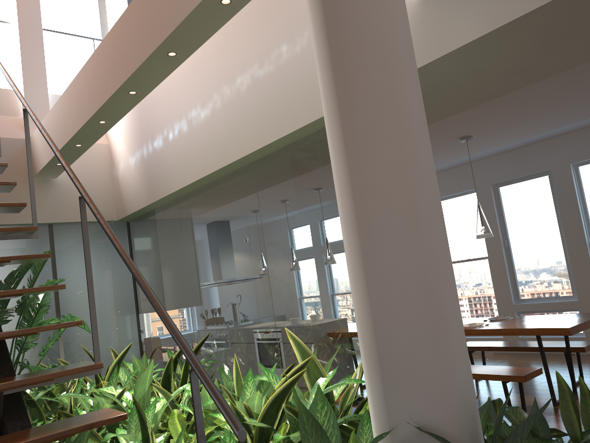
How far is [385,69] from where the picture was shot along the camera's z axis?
156 cm

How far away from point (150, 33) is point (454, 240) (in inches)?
240

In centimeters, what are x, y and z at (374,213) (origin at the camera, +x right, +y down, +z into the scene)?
(24, -2, 152)

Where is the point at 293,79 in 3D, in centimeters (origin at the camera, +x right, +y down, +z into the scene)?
(-1, -84, 304)

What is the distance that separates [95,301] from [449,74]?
4079 millimetres

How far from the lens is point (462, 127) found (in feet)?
15.0

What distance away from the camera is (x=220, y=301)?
4056mm

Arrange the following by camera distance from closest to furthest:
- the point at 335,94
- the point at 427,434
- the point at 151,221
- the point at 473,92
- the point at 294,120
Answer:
the point at 427,434
the point at 335,94
the point at 473,92
the point at 294,120
the point at 151,221

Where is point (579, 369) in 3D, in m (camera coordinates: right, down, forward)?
(2.84, 1.48, 5.11)

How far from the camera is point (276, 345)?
11.5 feet

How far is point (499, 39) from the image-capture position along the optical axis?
2.17 meters

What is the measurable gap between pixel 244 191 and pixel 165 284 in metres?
1.58

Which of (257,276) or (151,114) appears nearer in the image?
(257,276)

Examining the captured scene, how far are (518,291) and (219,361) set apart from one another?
15.3ft

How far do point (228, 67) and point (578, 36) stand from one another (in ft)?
7.16

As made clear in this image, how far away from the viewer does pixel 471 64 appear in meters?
2.40

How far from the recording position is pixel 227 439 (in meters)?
2.00

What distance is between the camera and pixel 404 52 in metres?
1.60

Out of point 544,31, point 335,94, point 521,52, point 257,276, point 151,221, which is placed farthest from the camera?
point 151,221

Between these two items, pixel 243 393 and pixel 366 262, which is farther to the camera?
pixel 243 393

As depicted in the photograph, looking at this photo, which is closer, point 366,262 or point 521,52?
point 366,262

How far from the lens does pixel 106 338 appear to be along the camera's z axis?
510cm

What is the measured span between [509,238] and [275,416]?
5.75m
